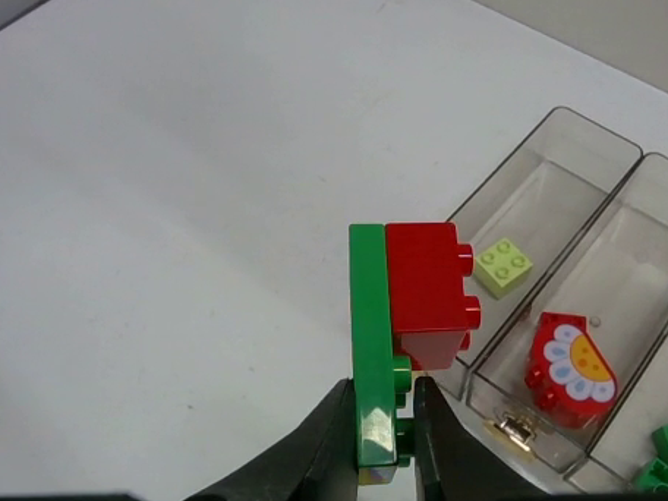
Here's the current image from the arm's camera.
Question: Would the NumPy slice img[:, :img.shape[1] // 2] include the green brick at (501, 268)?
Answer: no

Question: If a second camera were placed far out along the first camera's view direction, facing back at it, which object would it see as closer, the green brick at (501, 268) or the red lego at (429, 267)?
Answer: the green brick

